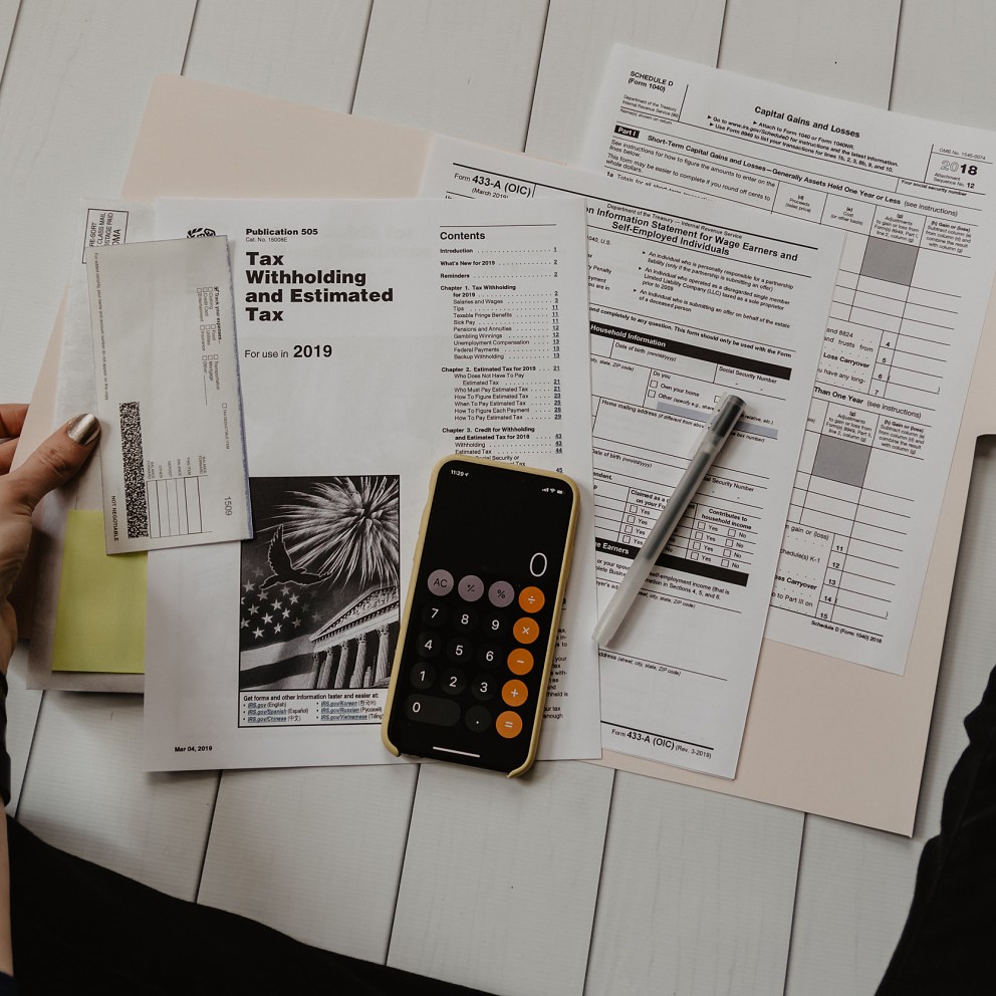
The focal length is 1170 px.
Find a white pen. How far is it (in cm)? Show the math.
Pixel: (671, 517)
Edges: (598, 643), (736, 398)
Span in the image = sqrt((736 - 598)^2 + (643 - 398)^2) = 281 px
True span ≈ 13.8 cm
Distance from the camera = focal length * true span / span in the image = 1170 * 13.8 / 281 = 57.5 cm
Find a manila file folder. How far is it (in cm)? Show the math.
Pixel: (796, 689)
Edges: (146, 113), (930, 711)
Span in the image = sqrt((930 - 146)^2 + (711 - 113)^2) = 986 px
True span ≈ 49.1 cm
Distance from the camera = focal length * true span / span in the image = 1170 * 49.1 / 986 = 58.3 cm
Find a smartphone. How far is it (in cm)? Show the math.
Pixel: (481, 614)
Edges: (454, 760), (510, 465)
Span in the image = sqrt((510 - 454)^2 + (760 - 465)^2) = 300 px
True span ≈ 14.6 cm
Distance from the camera = focal length * true span / span in the image = 1170 * 14.6 / 300 = 56.9 cm
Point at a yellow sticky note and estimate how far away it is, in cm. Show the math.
Pixel: (99, 602)
Edges: (89, 509), (105, 670)
Span in the image = sqrt((105 - 89)^2 + (670 - 509)^2) = 162 px
True span ≈ 7.7 cm
Distance from the camera = focal length * true span / span in the image = 1170 * 7.7 / 162 = 55.6 cm
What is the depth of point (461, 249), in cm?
59.0
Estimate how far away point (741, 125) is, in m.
0.61
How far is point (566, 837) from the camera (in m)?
0.57
